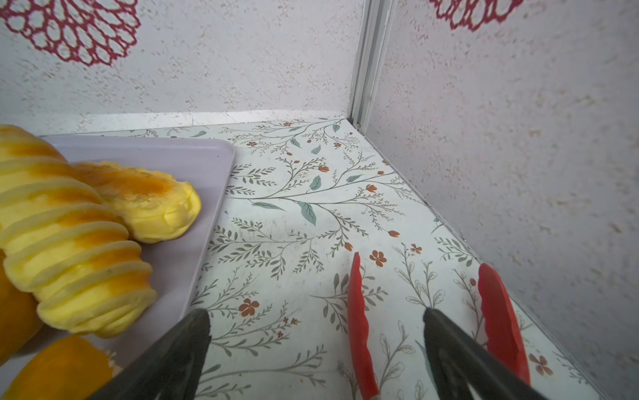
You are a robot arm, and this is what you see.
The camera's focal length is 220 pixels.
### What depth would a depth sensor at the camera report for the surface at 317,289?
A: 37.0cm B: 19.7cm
B: 19.7cm

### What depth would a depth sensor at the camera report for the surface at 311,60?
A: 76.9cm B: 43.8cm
B: 43.8cm

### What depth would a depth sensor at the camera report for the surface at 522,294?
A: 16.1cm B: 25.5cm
B: 25.5cm

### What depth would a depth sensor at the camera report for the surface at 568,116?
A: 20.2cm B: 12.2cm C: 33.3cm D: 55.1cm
A: 20.2cm

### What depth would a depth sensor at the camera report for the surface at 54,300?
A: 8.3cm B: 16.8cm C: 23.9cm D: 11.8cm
D: 11.8cm

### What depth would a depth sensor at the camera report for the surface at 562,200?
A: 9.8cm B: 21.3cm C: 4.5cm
B: 21.3cm

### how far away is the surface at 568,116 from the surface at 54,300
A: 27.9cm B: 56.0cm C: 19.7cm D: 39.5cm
D: 39.5cm

